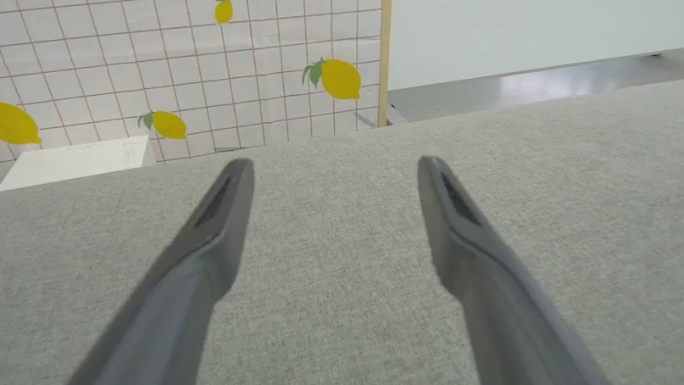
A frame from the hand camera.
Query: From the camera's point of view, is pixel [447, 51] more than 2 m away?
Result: no
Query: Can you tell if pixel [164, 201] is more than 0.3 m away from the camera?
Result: no
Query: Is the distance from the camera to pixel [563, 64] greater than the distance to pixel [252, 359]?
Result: yes
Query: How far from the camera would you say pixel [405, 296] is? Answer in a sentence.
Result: Along the camera's viewing axis, pixel [405, 296] is 0.182 m out.
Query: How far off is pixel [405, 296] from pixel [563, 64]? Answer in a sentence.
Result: The distance from pixel [563, 64] to pixel [405, 296] is 1.279 m.
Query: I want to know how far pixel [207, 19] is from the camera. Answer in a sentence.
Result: The distance from the camera to pixel [207, 19] is 0.686 m.
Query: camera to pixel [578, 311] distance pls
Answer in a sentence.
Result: The image puts pixel [578, 311] at a depth of 0.178 m.
